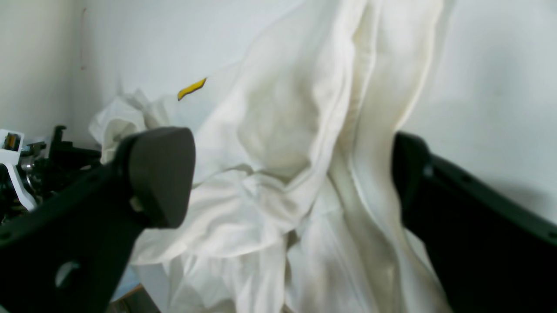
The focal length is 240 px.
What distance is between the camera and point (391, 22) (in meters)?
0.113

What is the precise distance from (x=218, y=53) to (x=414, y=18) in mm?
151

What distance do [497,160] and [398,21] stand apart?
0.074 meters

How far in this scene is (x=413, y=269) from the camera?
0.116m

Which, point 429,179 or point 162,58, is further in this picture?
point 162,58

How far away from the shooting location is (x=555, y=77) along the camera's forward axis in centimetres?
8.0

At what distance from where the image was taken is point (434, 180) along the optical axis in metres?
0.063

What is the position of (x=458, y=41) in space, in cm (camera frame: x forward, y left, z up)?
(9.7, -7.4, 4.8)

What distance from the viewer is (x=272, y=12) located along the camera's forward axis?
0.162m

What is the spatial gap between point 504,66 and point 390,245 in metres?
0.091

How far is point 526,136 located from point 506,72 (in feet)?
0.082

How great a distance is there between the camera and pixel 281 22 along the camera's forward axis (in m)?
0.156

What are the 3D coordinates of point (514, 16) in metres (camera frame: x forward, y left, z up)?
(0.085, -0.086, 0.051)

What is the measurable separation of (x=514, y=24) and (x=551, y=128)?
4.0 cm

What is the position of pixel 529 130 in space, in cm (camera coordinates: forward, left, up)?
(8.5, -9.1, 1.0)

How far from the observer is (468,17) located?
9.4cm

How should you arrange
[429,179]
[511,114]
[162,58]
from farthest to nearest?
[162,58] → [511,114] → [429,179]

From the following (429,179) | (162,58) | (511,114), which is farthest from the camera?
(162,58)

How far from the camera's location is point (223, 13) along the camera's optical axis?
0.643ft

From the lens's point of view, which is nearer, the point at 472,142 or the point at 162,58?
the point at 472,142

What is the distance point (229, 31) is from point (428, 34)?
145 millimetres

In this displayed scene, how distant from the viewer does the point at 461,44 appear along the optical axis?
9.6 cm

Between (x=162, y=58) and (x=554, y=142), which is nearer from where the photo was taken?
(x=554, y=142)
